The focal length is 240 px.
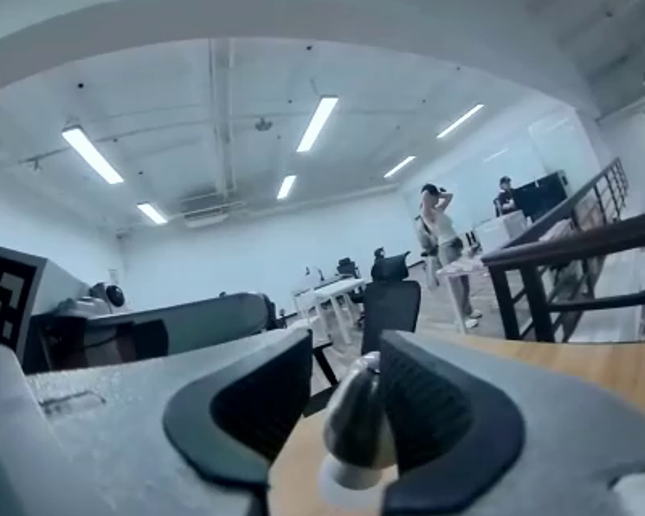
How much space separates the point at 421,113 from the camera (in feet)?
13.168

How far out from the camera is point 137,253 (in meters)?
4.490

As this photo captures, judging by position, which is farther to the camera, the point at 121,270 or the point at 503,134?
the point at 121,270

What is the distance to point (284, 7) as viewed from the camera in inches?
23.03

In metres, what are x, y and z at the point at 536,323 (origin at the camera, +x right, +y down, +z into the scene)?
(0.773, 0.281, 0.715)

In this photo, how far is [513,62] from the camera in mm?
1082

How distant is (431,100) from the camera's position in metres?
3.719

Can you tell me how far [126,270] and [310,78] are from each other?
506.5 cm

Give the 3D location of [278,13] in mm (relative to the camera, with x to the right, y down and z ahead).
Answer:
(-189, -875, 608)

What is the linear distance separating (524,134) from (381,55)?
3.183 m

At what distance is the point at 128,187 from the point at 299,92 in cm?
329.4

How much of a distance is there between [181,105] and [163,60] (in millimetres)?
676

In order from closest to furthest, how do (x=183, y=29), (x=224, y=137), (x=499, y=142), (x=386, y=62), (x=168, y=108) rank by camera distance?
(x=183, y=29)
(x=168, y=108)
(x=386, y=62)
(x=224, y=137)
(x=499, y=142)

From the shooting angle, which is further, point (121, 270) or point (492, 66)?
point (121, 270)

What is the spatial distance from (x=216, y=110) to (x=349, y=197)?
136.75 inches

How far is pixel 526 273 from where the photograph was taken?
27.84 inches

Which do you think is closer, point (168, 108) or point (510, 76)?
point (510, 76)

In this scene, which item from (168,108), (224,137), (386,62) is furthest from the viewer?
(224,137)

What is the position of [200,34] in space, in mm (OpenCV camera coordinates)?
(-477, -784, 610)

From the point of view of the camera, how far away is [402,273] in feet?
4.404

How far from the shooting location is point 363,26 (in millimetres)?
738

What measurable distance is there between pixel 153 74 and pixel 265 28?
1.969 metres

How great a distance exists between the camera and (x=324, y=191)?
5197 millimetres
